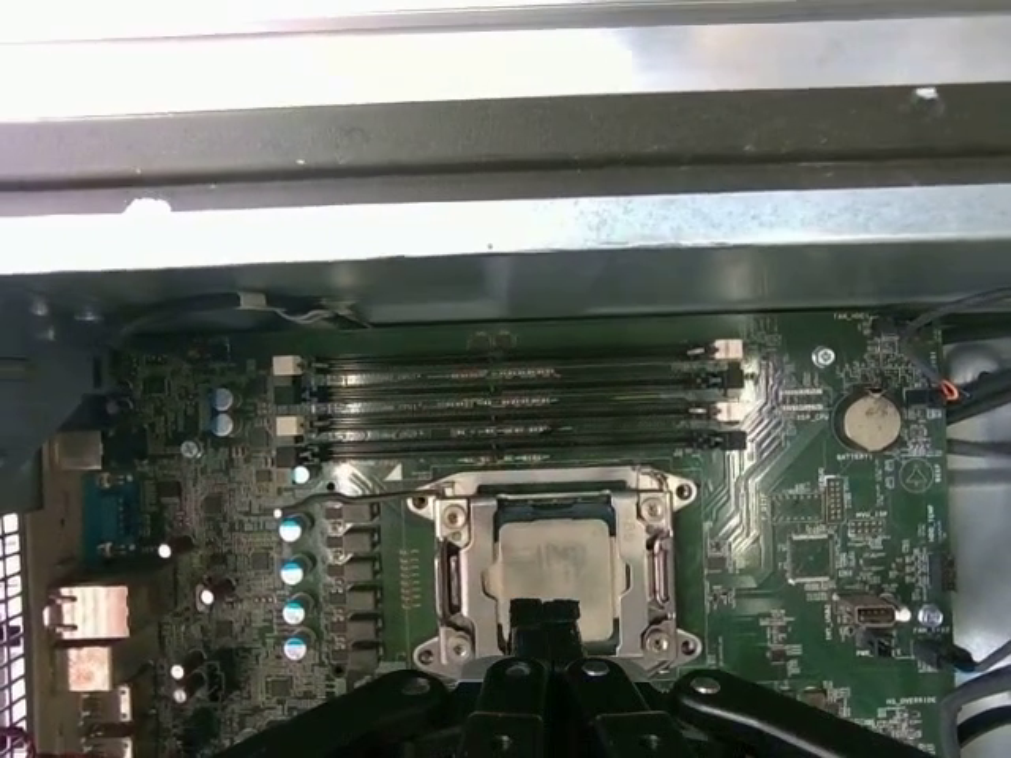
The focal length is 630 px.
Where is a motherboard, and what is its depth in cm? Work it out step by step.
Location: (321, 506)
Opposite edges: (82, 538), (946, 530)
Apparent size = sqrt((946 - 82)^2 + (538 - 530)^2) = 864 px
Physical size: about 30.4 cm
Distance = focal length * physical size / apparent size = 630 * 30.4 / 864 = 22.2 cm
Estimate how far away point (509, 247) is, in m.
0.076
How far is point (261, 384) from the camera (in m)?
0.224
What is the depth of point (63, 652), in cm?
19.6
